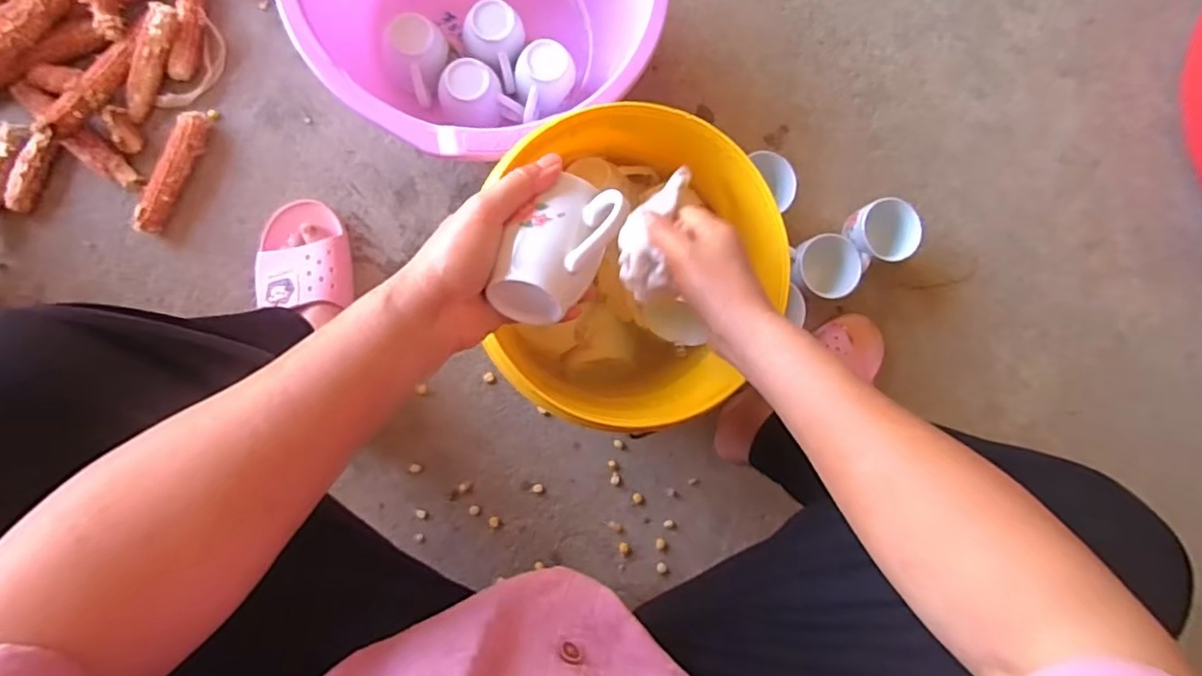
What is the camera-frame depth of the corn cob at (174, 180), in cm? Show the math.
Edge pixels: (202, 111), (145, 233)
Physical size across the view ≈ 14.9 cm
Apparent size = √((202 − 145)² + (233 − 111)²) = 135 px
Focal length ≈ 600 px
Depth = focal length × physical size / apparent size = 600 × 14.9 / 135 = 66.2 cm
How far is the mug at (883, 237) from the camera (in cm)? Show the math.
Edge pixels: (858, 251), (917, 212)
Physical size across the view ≈ 8.9 cm
Apparent size = √((917 − 858)² + (251 − 212)²) = 71 px
Depth = focal length × physical size / apparent size = 600 × 8.9 / 71 = 75.2 cm
